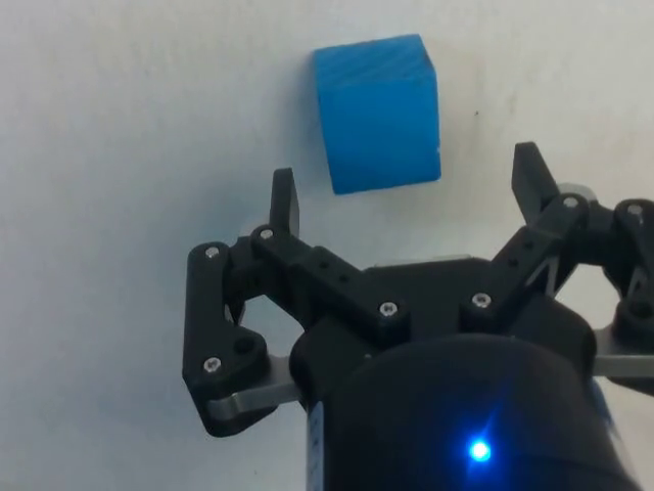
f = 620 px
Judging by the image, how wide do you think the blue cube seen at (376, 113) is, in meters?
Around 0.048 meters.
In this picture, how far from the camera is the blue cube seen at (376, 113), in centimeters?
Around 25.6 centimeters.
